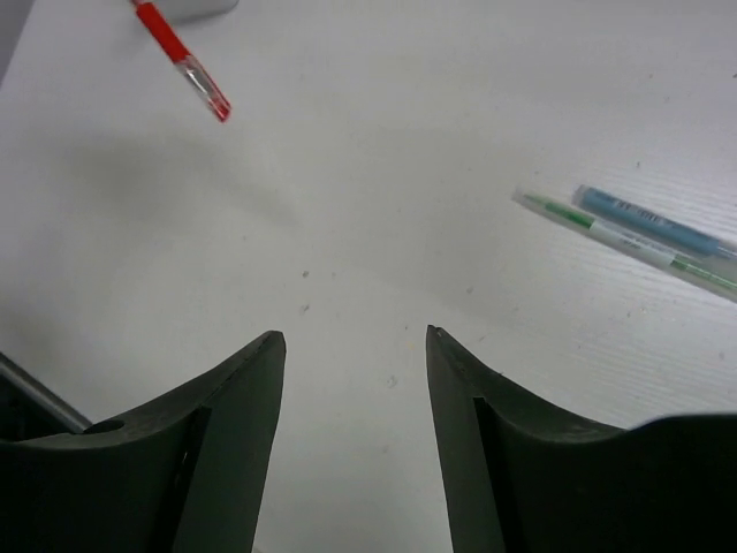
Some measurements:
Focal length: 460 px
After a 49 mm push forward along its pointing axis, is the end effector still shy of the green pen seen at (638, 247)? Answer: yes
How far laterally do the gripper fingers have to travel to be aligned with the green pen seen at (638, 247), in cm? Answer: right: 16.7 cm
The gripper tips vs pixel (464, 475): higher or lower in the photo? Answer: higher
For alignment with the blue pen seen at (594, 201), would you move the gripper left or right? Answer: right
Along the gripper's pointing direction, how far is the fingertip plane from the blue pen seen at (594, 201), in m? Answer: ~0.134 m
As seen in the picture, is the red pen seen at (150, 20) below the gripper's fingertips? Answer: no
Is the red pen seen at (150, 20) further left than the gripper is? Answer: yes
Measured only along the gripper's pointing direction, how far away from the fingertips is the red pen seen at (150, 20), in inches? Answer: ~6.3 in
